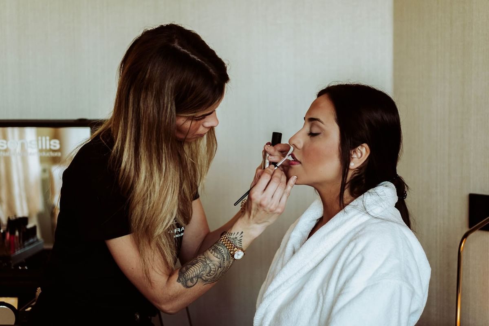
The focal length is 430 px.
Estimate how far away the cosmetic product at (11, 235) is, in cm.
188.8
